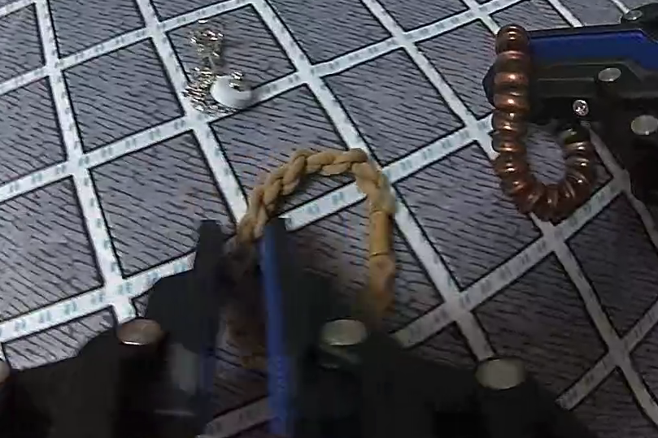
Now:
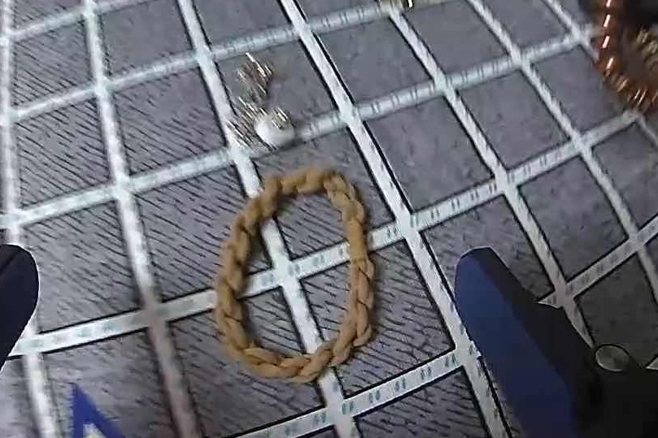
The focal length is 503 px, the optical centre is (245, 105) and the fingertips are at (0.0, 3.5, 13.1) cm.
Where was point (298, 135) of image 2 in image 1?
[255, 96]
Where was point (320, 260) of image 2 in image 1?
[289, 222]
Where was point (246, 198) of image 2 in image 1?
[206, 164]
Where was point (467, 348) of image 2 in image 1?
[457, 301]
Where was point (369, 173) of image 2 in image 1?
[333, 129]
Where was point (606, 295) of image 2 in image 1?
[598, 236]
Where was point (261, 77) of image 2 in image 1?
[214, 43]
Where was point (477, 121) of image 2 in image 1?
[441, 73]
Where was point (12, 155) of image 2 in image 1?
out of view
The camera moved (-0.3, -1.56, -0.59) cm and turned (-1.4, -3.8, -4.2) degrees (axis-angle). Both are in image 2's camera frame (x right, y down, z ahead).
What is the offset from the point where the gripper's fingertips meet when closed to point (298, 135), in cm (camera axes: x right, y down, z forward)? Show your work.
Match in image 1: (255, 96)
Lens distortion: small
Without the rotation = (255, 96) rotated by (1.4, 3.8, 4.2) degrees = (290, 86)
Disparity in y = 86 - 135 = -49 px
Pixels from centre = 86 - 105 = -19 px
Depth = (focal length * move down - pixels from centre * move ahead) / disparity = (503 * (-1.56) - (-19) * (-0.59)) / (-49) = (-784.68 - 11.21) / (-49) = -795.89 / (-49) = 16.2 cm
Right of the camera = (x - centre x) * depth / focal length = (298 - 245) * 16.2 / 503 = 1.7 cm
Down from the camera = (y - centre y) * depth / focal length = (135 - 105) * 16.2 / 503 = 1.0 cm
Offset = (right, down, depth) - fingertips = (1.7, 1.0, 16.2) - (0.0, 3.5, 13.1) = (1.7, -2.5, 3.1) cm
Between the fingers? no
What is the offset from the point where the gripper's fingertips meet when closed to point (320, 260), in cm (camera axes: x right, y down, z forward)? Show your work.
Match in image 1: (289, 222)
Lens distortion: too large to triangulate
Depth by eye ~ 13.9 cm
Right of the camera ~ 2.2 cm
Down from the camera ~ 4.5 cm
Offset = (right, down, depth) - fingertips = (2.2, 4.5, 13.9) - (0.0, 3.5, 13.1) = (2.2, 1.0, 0.8) cm
Between the fingers? maybe
